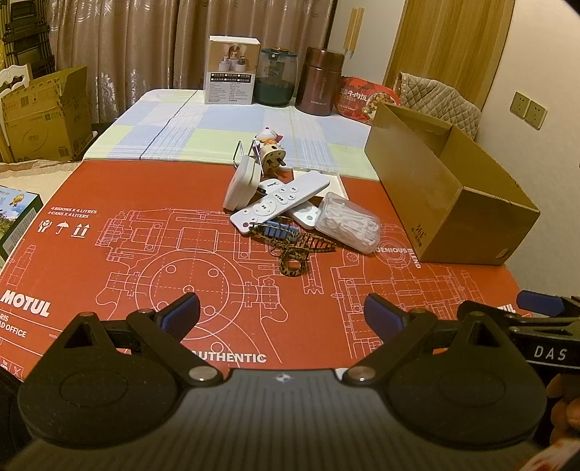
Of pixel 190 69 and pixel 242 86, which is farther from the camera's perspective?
pixel 190 69

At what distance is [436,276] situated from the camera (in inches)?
13.19

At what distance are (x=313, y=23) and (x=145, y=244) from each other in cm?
158.3

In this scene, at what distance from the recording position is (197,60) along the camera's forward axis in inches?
50.52

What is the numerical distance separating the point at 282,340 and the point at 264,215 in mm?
159

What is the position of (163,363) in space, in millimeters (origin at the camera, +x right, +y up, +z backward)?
(-34, -38, -65)

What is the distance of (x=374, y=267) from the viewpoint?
1.085ft

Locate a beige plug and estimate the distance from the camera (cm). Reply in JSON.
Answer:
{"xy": [271, 158], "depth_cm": 42.8}

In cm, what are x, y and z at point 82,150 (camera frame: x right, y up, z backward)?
(-96.2, 38.5, -100.0)

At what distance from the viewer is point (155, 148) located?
457 millimetres

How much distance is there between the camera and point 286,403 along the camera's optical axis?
0.167ft

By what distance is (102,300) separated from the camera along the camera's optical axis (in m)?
0.227

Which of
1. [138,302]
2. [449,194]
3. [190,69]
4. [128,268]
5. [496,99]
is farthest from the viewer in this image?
[190,69]

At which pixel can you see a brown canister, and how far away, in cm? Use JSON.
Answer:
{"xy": [319, 82], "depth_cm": 65.1}

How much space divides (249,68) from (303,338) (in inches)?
25.72

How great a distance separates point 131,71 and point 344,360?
5.902ft

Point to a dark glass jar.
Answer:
(275,78)

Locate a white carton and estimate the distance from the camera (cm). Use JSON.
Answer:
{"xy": [231, 71], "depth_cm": 60.8}

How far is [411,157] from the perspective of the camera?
379mm

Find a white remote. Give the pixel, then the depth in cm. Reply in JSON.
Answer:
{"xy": [280, 201], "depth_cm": 35.3}

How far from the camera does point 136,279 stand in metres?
0.257

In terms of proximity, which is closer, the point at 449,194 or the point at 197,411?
the point at 197,411

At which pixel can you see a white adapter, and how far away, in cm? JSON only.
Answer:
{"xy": [240, 183], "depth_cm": 33.0}
